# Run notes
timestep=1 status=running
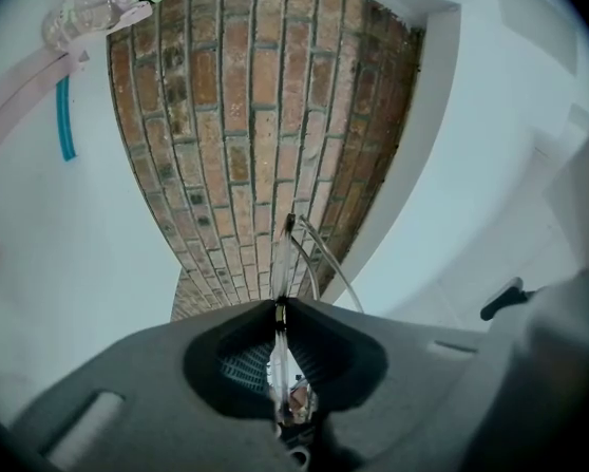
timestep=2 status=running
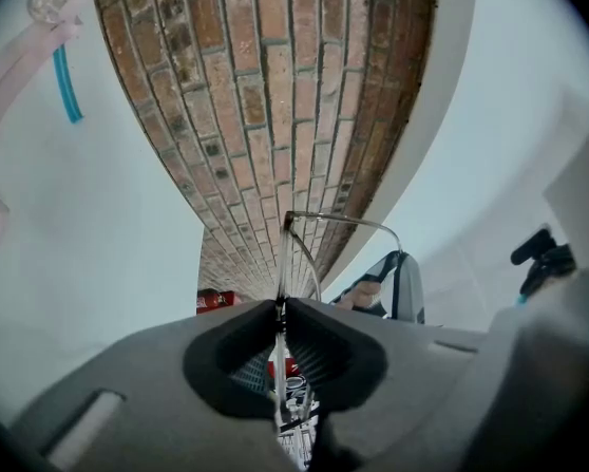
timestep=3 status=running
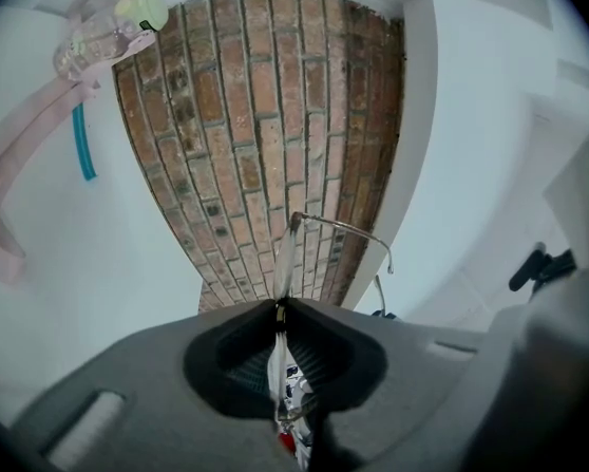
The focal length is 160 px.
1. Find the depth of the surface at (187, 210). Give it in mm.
377 mm.
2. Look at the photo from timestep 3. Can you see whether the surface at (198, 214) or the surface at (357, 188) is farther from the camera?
The surface at (357, 188).
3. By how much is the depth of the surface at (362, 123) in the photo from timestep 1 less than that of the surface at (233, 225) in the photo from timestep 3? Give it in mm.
117 mm.
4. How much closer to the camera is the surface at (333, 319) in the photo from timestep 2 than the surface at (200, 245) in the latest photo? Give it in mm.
389 mm.
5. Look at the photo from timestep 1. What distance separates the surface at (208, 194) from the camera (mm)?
366 mm.
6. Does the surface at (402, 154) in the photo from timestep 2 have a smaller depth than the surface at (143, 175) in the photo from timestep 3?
No.
